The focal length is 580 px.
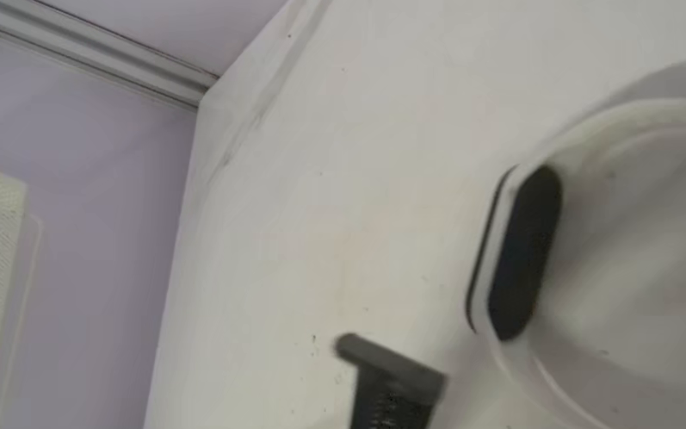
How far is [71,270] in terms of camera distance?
1.698 feet

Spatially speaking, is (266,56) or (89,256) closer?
(266,56)

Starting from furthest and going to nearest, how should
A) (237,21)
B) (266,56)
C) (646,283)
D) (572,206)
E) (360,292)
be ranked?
(237,21), (266,56), (360,292), (572,206), (646,283)

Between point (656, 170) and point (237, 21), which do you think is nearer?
point (656, 170)

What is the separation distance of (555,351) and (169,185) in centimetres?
49.0

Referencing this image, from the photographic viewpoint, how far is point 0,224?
392 mm

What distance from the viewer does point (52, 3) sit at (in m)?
0.534

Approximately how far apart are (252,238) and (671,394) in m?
0.277

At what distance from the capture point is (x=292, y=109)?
14.57 inches

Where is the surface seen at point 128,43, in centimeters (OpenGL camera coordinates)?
(-20.8, 15.0, -56.6)

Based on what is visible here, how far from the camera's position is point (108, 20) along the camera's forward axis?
54.5cm

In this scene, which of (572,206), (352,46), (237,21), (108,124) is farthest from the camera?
(108,124)

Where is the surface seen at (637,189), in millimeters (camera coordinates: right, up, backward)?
(72, 5, -152)

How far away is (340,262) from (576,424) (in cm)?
14.2

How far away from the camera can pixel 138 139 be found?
575 millimetres

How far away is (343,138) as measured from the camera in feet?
0.988

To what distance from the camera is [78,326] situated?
0.511m

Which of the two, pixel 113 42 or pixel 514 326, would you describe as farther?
pixel 113 42

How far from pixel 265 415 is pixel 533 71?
0.644ft

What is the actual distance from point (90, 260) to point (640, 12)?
0.488m

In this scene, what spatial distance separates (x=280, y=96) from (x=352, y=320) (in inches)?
7.62

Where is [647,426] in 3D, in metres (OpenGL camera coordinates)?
(0.068, -0.045, -0.131)

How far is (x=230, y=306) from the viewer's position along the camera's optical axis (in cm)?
37.7
